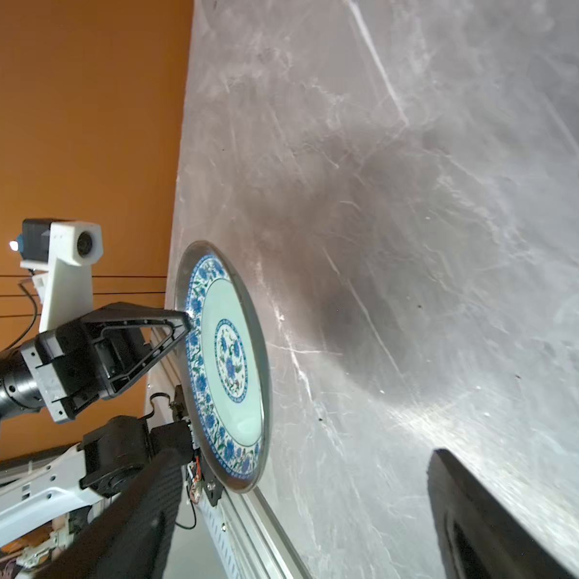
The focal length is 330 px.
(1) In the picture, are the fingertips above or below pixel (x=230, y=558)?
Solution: Above.
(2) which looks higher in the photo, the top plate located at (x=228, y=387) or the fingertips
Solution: The top plate located at (x=228, y=387).
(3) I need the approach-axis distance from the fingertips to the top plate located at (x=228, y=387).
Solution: ~110mm.
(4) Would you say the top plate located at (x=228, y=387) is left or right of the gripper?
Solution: Left.
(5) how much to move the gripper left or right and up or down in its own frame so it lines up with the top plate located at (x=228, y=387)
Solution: 54mm to the left; 74mm down.
